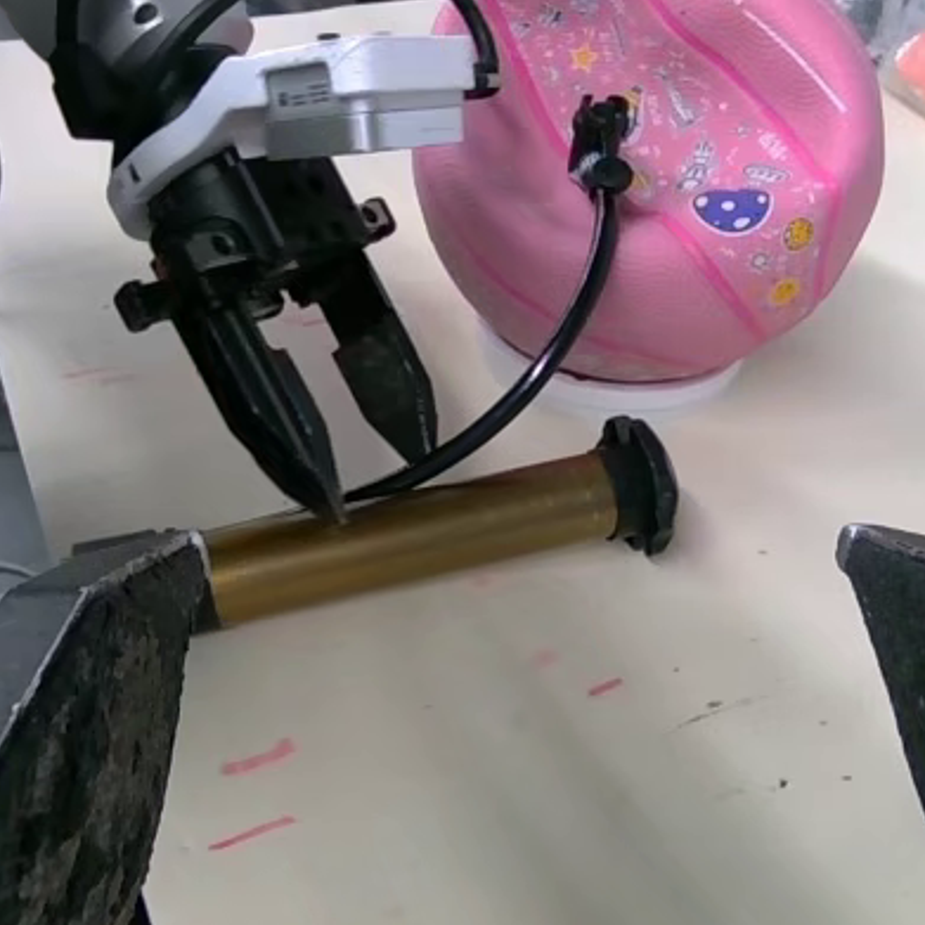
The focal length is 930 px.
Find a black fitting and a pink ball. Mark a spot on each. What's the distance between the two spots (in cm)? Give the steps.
Black fitting: pixel (632, 453), depth ≈ 30.3 cm
Pink ball: pixel (753, 150), depth ≈ 28.9 cm
Gap across the image ≈ 10.1 cm
Depth gap = 30.3 - 28.9 = 1.4 cm
Total distance = sqrt(gap across the image^2 + depth gap^2) = sqrt(10.1^2 + 1.4^2) = 10.2 cm
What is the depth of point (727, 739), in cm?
24.9
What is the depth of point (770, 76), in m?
0.30
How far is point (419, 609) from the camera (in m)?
0.28
